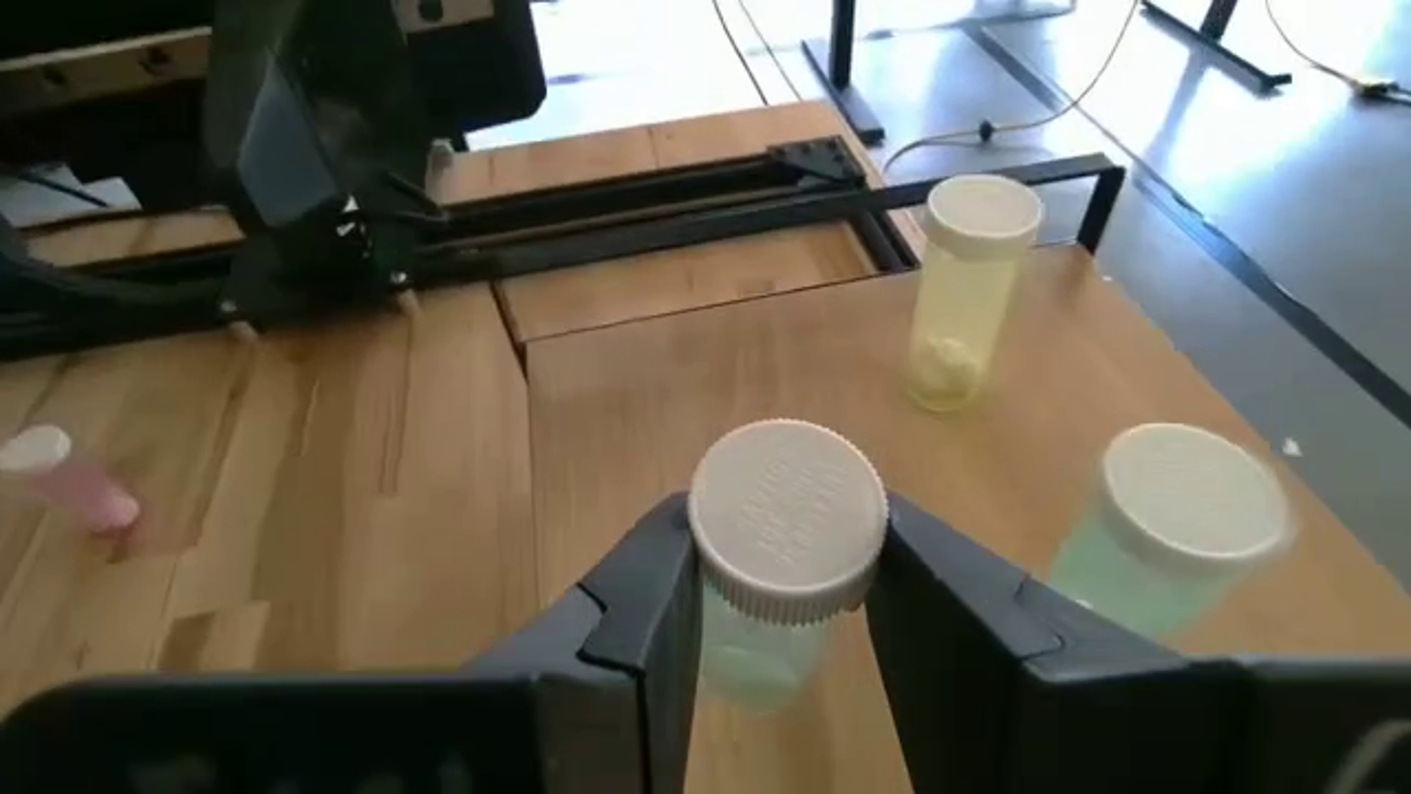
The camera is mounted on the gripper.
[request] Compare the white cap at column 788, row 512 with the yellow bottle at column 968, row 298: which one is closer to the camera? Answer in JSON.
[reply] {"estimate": "white cap"}
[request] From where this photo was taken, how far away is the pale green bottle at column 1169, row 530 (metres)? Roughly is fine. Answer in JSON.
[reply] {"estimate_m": 0.11}
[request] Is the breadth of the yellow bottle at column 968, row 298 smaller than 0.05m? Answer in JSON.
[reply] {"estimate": true}
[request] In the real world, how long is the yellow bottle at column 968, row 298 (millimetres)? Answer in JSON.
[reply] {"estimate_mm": 66}
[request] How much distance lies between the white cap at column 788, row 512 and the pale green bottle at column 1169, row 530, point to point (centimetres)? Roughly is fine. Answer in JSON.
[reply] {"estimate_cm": 6}
